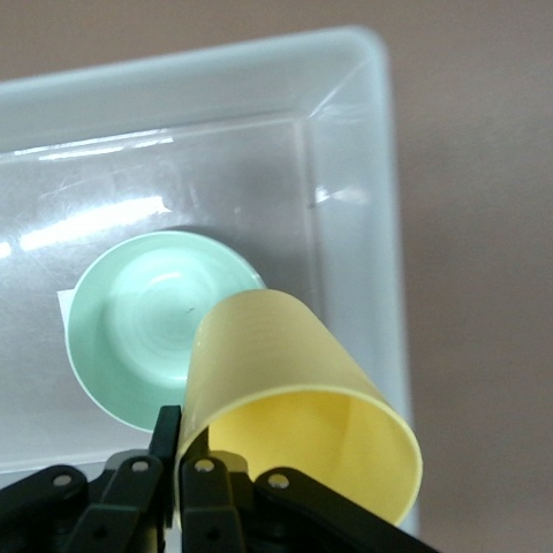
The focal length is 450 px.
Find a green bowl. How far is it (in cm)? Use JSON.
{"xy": [144, 296], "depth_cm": 29.6}
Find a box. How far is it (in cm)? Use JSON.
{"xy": [251, 144], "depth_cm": 28.0}
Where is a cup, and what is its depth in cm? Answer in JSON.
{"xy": [255, 383], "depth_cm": 11.9}
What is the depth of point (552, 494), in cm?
32.0
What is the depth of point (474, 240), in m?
0.290
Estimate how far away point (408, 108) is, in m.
0.277
